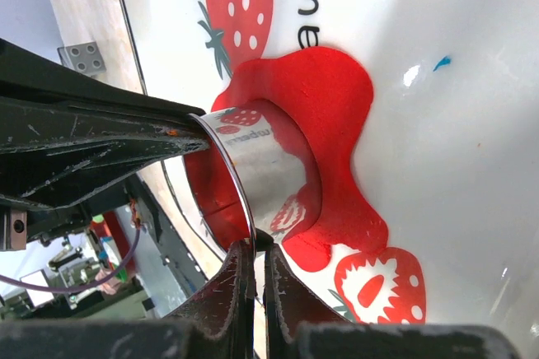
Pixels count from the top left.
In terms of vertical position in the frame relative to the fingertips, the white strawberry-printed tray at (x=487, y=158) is further up.
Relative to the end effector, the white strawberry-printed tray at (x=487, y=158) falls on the right.
